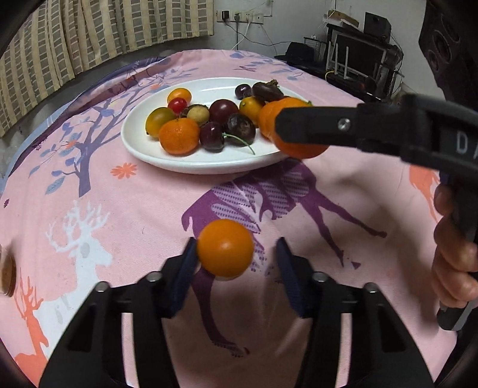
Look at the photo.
[INFO] camera range to the small orange fruit: 0.104 meters
[INFO] required jaw opening for the small orange fruit: 0.037 meters
[INFO] depth of the pink cloth: 0.152 meters
